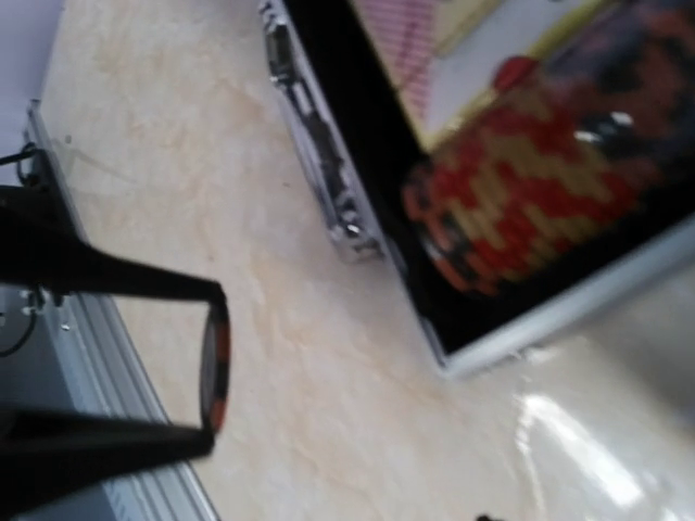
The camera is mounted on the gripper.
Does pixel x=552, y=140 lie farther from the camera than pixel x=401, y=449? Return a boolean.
false
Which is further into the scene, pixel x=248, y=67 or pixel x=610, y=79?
pixel x=248, y=67
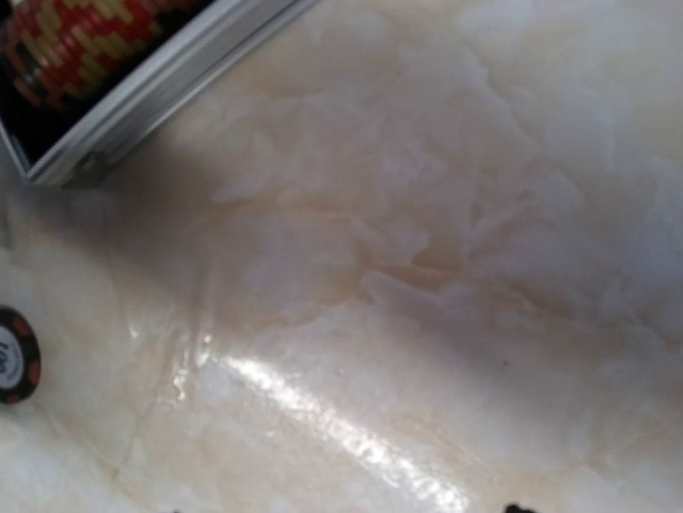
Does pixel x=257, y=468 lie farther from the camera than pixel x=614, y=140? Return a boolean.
true
